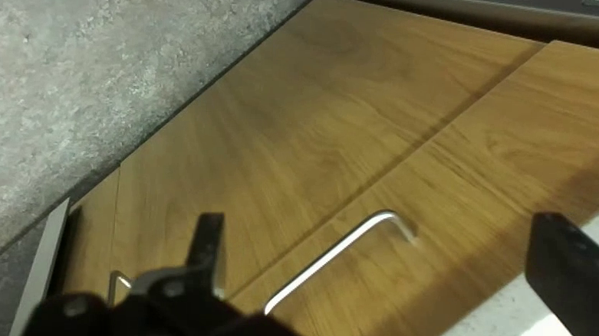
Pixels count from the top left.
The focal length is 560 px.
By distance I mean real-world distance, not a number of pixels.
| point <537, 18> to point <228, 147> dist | 388 millimeters |
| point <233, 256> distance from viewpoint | 490 millimeters |
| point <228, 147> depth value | 700 millimeters |
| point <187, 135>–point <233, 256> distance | 399 millimeters |
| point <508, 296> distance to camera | 260 millimeters |
